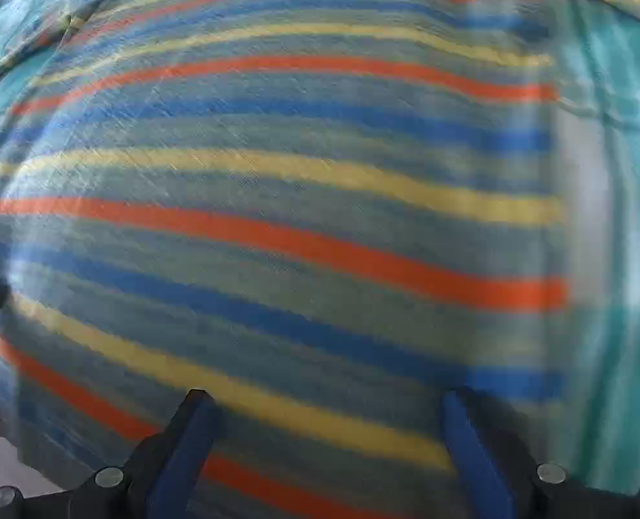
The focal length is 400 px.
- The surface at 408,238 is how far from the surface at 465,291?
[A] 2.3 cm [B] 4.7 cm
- A
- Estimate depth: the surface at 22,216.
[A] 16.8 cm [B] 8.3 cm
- A
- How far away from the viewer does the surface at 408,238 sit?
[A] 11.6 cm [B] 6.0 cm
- A
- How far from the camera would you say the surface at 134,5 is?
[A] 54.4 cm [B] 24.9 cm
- B
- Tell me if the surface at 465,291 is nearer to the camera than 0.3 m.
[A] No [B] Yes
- B
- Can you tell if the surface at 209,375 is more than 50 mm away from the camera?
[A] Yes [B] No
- A
